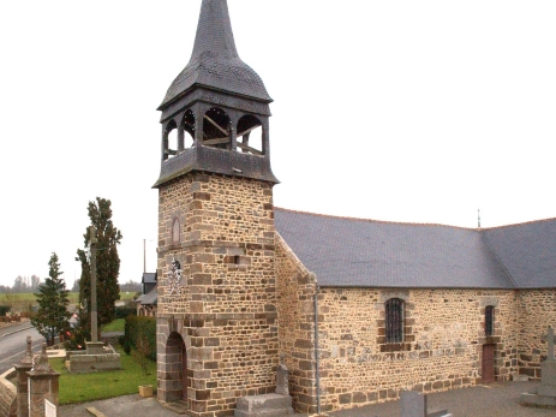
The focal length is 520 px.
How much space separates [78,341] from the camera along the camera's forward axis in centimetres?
3193

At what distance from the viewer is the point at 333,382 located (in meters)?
18.0

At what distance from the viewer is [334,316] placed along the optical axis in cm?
1834

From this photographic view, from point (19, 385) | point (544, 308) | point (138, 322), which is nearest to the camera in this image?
point (19, 385)

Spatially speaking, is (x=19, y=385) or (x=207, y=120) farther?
(x=207, y=120)

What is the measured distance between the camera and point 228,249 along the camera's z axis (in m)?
18.3

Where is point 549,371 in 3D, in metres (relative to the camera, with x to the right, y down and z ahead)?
(9.28, 5.63, 18.34)

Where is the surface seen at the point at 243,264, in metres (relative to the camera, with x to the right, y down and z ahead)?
(-1.27, 2.03, 18.61)

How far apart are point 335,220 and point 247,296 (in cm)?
651

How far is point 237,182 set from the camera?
18882 mm

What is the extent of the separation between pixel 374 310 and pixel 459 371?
18.3 ft

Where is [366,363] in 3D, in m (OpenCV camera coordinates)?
(3.22, 5.66, 19.03)

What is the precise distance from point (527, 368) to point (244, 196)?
1543 centimetres

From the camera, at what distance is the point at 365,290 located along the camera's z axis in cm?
1930

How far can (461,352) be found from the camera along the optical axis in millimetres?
22178

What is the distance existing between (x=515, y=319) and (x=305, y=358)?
12049 mm

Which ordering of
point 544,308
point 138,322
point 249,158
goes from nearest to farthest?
1. point 249,158
2. point 544,308
3. point 138,322

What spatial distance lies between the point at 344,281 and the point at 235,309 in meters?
4.01

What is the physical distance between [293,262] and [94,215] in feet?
81.7

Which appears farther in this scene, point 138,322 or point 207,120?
point 138,322

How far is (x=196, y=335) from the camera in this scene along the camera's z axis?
1720 cm

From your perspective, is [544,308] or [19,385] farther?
[544,308]

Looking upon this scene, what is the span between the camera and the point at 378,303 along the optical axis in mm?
19698
